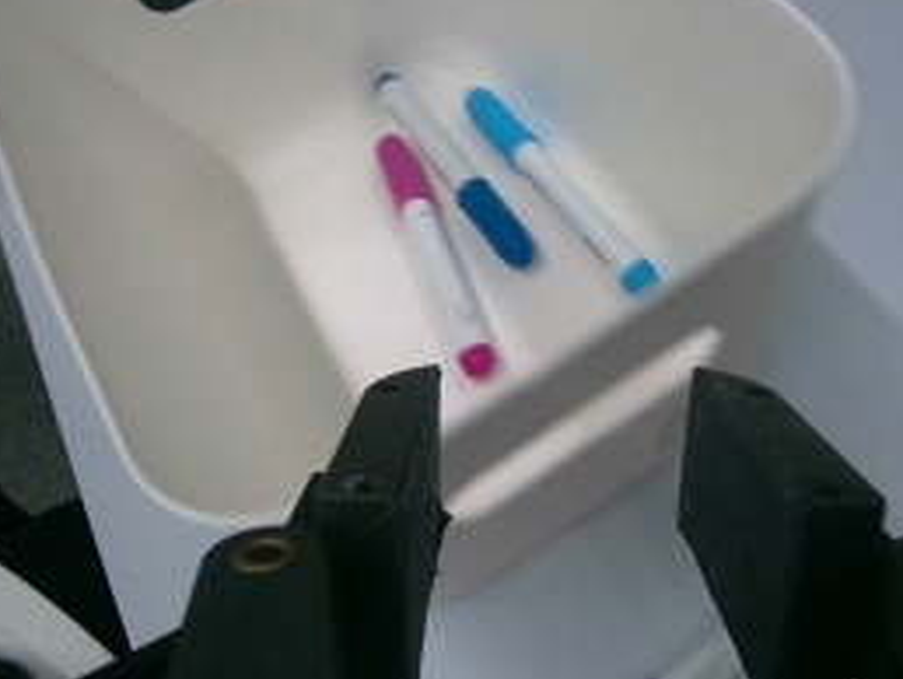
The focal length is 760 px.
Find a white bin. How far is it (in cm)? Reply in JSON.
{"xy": [187, 124], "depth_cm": 34.9}
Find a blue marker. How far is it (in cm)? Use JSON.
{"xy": [498, 222], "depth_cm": 32.2}
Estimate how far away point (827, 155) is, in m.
0.153
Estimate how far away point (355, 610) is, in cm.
7.5
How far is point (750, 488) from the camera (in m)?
0.080
